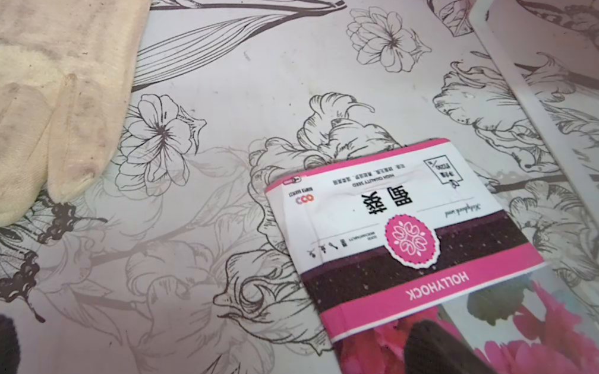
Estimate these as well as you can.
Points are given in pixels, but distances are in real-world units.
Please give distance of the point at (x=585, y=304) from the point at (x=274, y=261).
13.6 centimetres
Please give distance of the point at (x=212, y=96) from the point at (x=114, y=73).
6.0 centimetres
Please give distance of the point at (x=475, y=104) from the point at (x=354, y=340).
16.2 centimetres
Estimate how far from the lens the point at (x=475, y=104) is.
26.9 centimetres
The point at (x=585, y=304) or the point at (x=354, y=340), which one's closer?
the point at (x=354, y=340)
